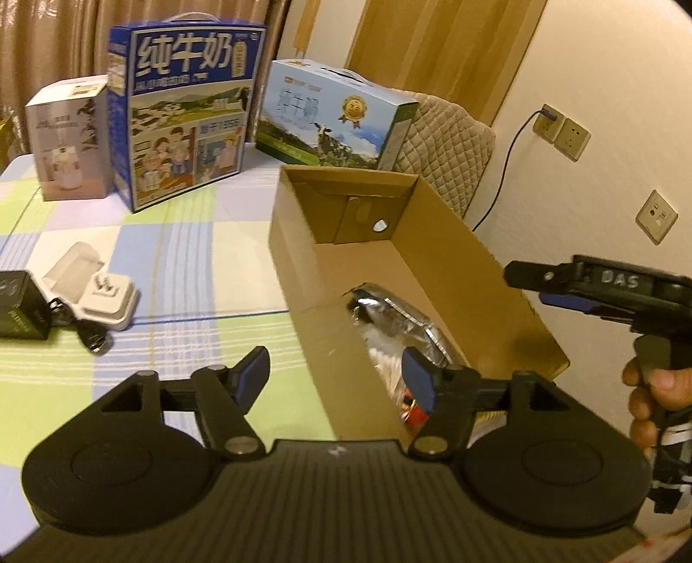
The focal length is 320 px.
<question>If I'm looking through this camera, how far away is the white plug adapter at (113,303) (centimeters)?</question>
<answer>28.6 centimetres</answer>
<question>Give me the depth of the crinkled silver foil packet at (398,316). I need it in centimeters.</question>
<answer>35.9 centimetres</answer>
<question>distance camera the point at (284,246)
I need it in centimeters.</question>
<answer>37.0 centimetres</answer>
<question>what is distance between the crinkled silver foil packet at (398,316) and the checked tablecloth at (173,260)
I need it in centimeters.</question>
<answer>29.4 centimetres</answer>
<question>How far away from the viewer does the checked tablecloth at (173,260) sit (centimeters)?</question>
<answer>38.8 centimetres</answer>
